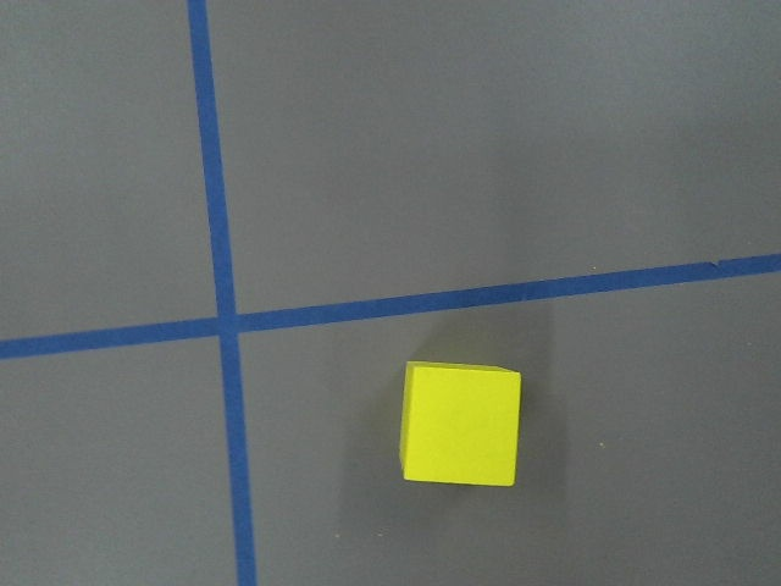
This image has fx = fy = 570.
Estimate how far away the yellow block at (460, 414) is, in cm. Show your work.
Physical span ≈ 5.2 cm
Endpoints: (456, 483), (464, 365)
Span in pixels = √((464 − 456)² + (483 − 365)²) = 118 px
Depth = focal length × physical span ÷ span in pixels = 570 × 5.2 ÷ 118 = 25.1 cm
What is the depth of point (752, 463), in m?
0.305
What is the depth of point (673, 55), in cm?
31.0
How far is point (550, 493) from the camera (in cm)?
30.0
